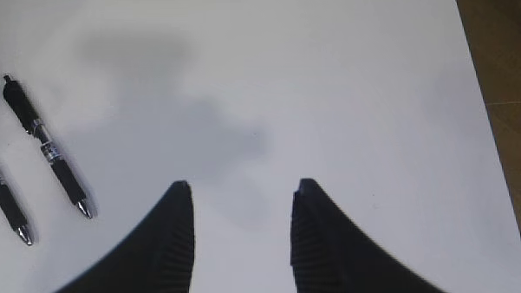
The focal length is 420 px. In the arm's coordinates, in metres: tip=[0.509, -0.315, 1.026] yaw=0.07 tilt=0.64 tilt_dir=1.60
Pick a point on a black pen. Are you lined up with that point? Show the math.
Black pen: at (15, 95)
Where the gripper would land if lowered vertically: (227, 194)
Error right in the picture ≈ -0.182 m
Error up in the picture ≈ 0.085 m
Picture right, in the arm's axes = (cos(yaw), sin(yaw)) = (cos(0.07), sin(0.07)) = (0.998, 0.070)
Picture up, in the arm's axes = (-sin(yaw), cos(yaw)) = (-0.070, 0.998)
Move = error right × picture right + error up × picture up = -0.182 × (0.998, 0.070) + 0.085 × (-0.070, 0.998) = (-0.188, 0.072) m
Goal = tip + move = (0.509, -0.315) + (-0.188, 0.072) = (0.321, -0.243) m
Length of the move = √((-0.188)² + 0.072²) = 0.201 m
Lined up (within 0.02 m)? 0.201 ≥ 0.02, so no
